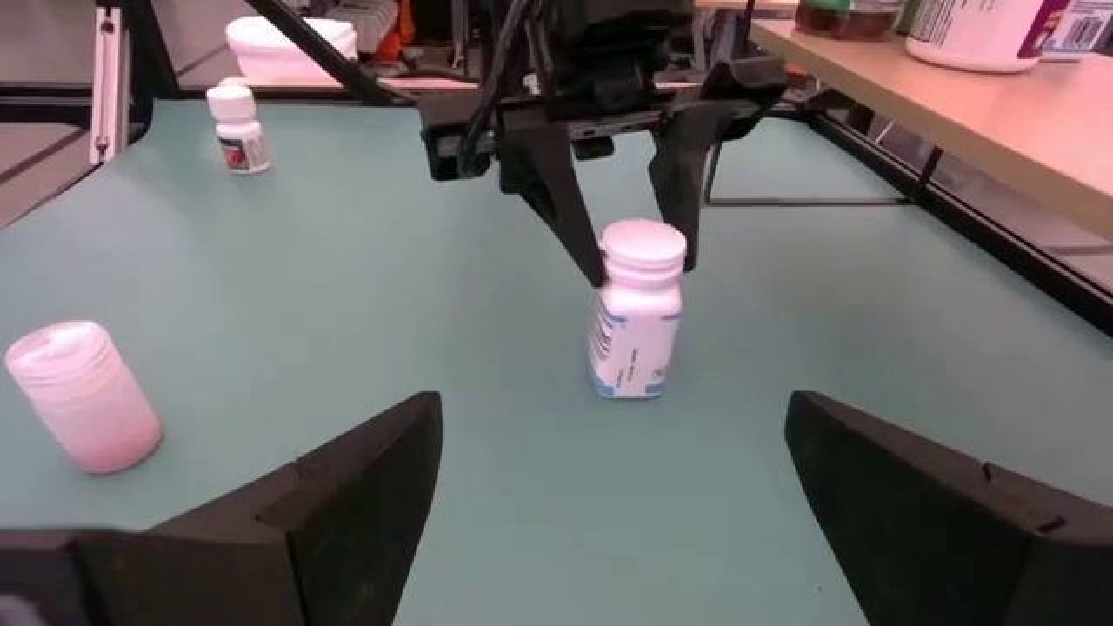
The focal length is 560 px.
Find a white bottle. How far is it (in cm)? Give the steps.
Pixel: (635, 322)
Edge pixels: (626, 397), (647, 220)
Span in the image = sqrt((647 - 626)^2 + (397 - 220)^2) = 178 px
Physical span: about 8.9 cm
Distance = focal length * physical span / span in the image = 560 * 8.9 / 178 = 28.0 cm
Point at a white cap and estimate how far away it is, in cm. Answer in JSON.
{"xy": [230, 96], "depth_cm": 45.8}
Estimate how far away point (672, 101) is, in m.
0.284
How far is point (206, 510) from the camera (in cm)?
6.1
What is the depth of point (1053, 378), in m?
0.326
